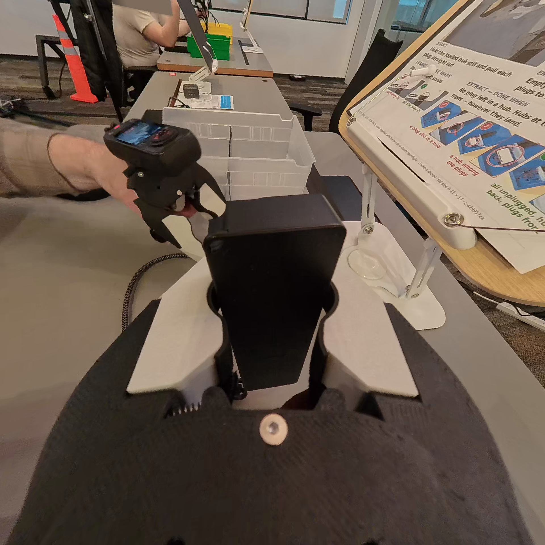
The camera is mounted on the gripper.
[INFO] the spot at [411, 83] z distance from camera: 0.265 m
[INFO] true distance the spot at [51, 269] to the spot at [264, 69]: 1.878 m
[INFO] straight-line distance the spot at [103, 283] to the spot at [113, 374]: 0.314 m
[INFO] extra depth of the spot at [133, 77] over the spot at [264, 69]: 0.252 m
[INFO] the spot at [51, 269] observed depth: 0.321 m
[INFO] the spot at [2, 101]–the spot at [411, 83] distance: 3.957 m
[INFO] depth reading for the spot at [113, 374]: 0.064 m
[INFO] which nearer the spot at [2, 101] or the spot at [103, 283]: The spot at [103, 283]
